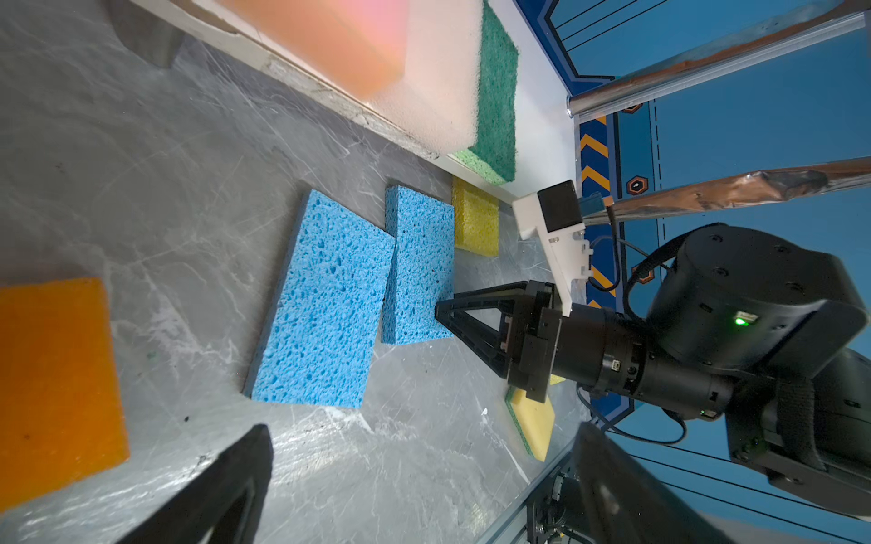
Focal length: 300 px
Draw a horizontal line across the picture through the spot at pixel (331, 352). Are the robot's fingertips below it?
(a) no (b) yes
b
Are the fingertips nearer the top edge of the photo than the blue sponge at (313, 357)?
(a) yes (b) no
b
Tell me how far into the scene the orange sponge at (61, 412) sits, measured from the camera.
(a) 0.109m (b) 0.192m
a
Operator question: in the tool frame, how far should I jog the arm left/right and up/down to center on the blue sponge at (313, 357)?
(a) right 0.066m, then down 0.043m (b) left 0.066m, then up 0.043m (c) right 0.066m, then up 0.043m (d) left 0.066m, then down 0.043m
d
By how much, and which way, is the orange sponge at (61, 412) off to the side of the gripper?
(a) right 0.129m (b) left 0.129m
b
